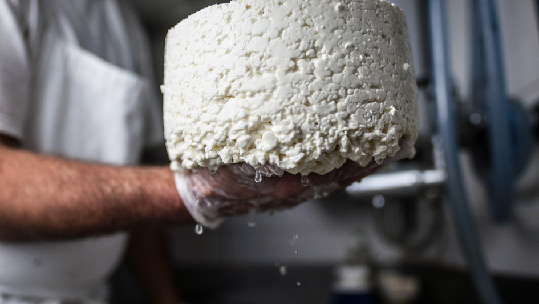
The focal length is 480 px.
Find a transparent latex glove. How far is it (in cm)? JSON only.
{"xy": [265, 188], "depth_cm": 40.2}
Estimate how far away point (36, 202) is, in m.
0.500
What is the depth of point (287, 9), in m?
0.336
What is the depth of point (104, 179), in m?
0.507
